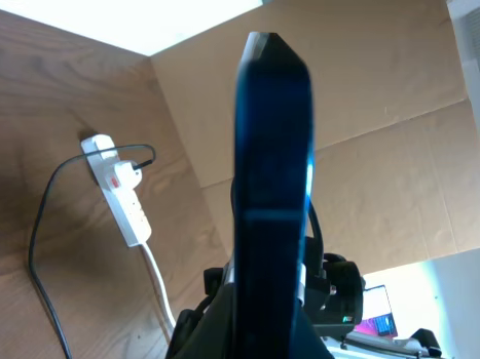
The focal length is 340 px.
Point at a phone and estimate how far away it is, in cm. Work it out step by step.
Position in the image: (273, 175)
Endpoints: (233, 200), (309, 201)
Size in the image = √((309 − 233)² + (201 − 200)²) = 76 px
Real size ≈ 1.2 cm
Depth = focal length × real size ÷ size in the image = 340 × 1.2 ÷ 76 = 5.4 cm
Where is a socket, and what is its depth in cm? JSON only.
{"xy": [122, 195], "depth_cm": 58.9}
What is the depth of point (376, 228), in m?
0.95
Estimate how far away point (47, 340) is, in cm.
39.8
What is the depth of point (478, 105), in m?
3.26
